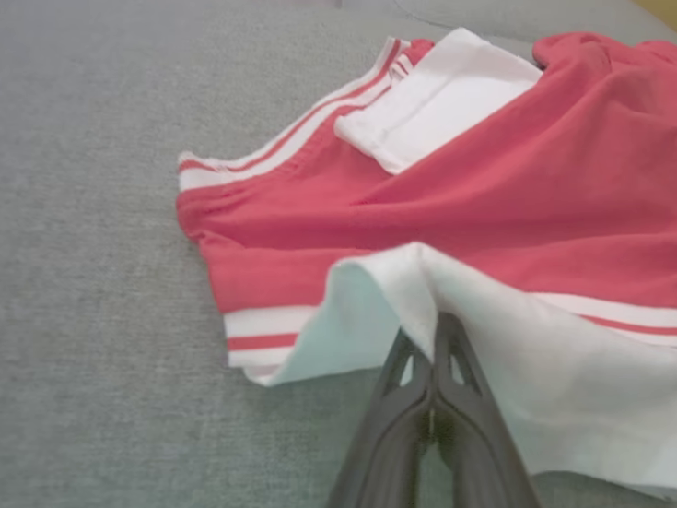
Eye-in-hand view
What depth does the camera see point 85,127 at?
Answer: roughly 20.2 centimetres
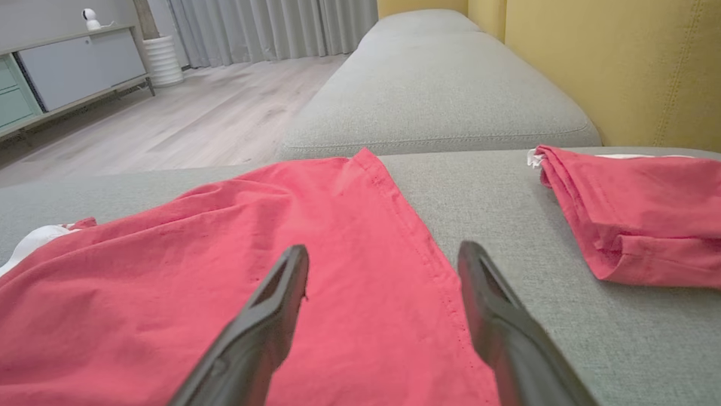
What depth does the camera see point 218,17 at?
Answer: roughly 365.0 centimetres
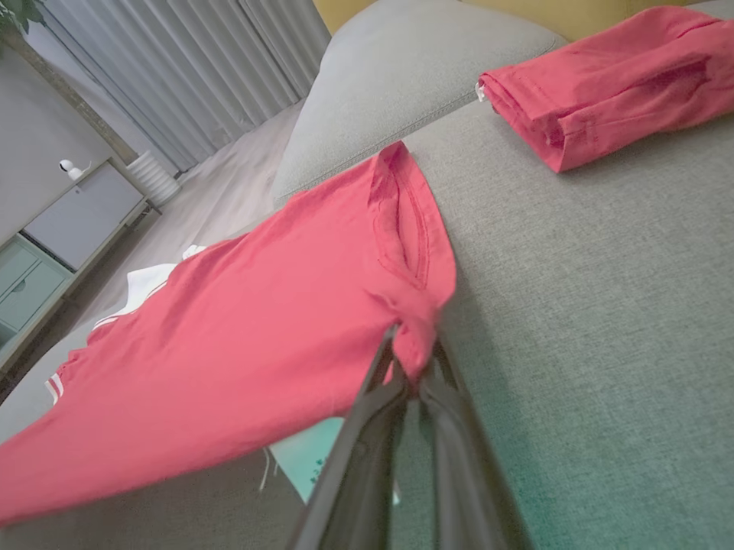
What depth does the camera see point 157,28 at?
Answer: roughly 330.7 centimetres
